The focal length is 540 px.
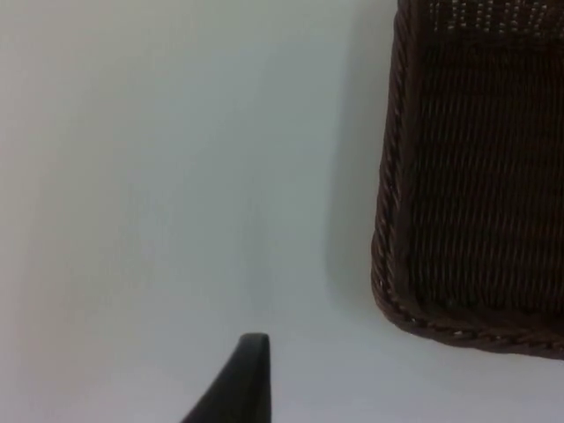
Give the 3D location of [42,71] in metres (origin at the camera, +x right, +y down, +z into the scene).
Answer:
(-0.215, -0.133, 0.484)

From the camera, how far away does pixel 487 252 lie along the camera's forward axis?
411 millimetres

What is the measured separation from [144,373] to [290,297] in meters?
0.121

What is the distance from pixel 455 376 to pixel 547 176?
0.567 feet

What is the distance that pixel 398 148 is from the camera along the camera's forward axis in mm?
392

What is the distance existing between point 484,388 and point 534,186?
160mm

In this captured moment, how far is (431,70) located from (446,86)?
19 mm

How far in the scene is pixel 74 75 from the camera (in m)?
0.482

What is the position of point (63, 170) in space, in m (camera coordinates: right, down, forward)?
(-0.185, -0.042, 0.452)

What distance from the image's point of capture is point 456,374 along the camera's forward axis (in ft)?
1.300

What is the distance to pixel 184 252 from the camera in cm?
42.8

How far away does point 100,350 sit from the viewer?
40.4cm

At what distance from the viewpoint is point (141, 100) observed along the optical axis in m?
0.474

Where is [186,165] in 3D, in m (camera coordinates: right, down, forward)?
(-0.083, -0.047, 0.453)

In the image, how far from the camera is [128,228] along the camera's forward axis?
435 millimetres

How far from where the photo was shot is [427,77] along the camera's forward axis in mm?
453

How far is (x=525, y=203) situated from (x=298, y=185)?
17.8cm

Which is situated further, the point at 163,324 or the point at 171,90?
the point at 171,90

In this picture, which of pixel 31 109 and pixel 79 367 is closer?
pixel 79 367

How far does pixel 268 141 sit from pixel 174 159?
80 mm
